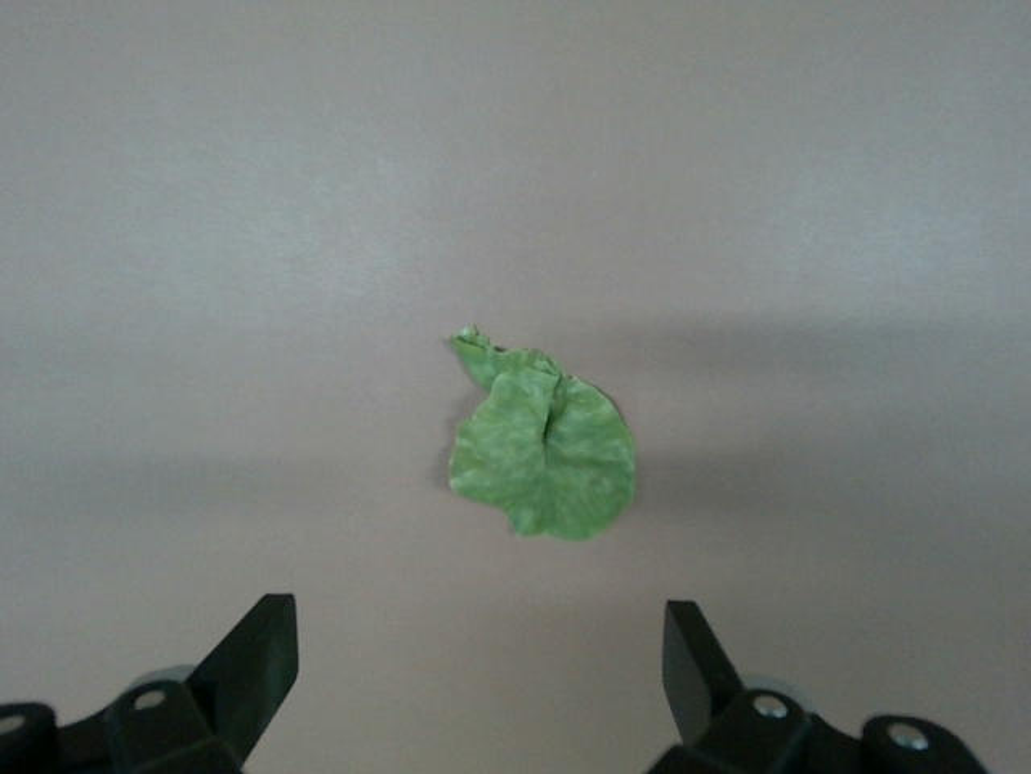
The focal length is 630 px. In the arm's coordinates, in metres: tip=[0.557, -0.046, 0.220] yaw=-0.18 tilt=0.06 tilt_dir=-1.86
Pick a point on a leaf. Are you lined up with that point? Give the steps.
Leaf: pixel (542, 452)
Going straight down, the gripper lands at: (505, 449)
Error right in the image ≈ 0.022 m
Error up in the image ≈ -0.002 m
Image right, in the arm's axes = (cos(yaw), sin(yaw)) = (cos(-0.18), sin(-0.18)) = (0.984, -0.179)
Image up, in the arm's axes = (-sin(yaw), cos(yaw)) = (0.179, 0.984)
Move = error right * image right + error up * image up = 0.022 * (0.984, -0.179) + (-0.002) * (0.179, 0.984) = (0.021, -0.006) m
Target = tip + move = (0.557, -0.046) + (0.021, -0.006) = (0.578, -0.052) m
Length of the move = sqrt(0.021^2 + (-0.006)^2) = 0.022 m
Lined up (within 0.02 m)? 0.022 >= 0.02, so no
